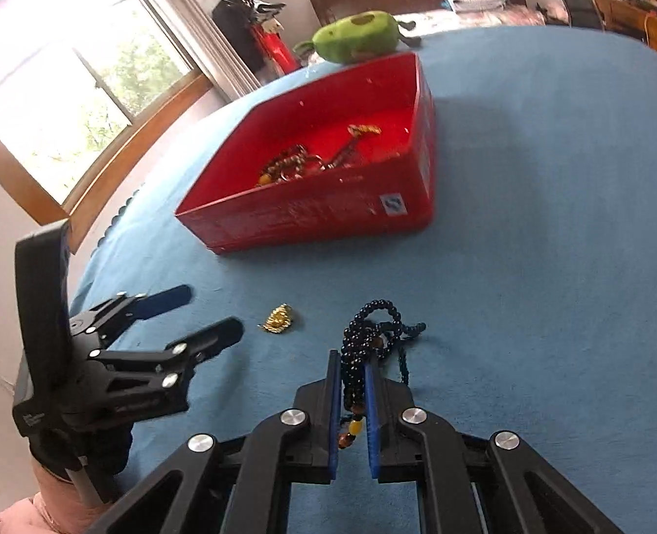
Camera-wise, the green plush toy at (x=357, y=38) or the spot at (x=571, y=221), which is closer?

the spot at (x=571, y=221)

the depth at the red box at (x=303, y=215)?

about 23.6 cm

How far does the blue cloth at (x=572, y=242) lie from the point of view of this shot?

about 15.4 cm

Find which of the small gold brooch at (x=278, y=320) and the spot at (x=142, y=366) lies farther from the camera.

the small gold brooch at (x=278, y=320)

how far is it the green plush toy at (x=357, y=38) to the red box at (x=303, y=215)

about 47.4 cm

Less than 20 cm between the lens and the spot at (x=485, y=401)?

yes

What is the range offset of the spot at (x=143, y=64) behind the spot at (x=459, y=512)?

about 135.9 cm

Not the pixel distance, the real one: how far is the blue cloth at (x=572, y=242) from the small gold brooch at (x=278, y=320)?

about 22.4 cm

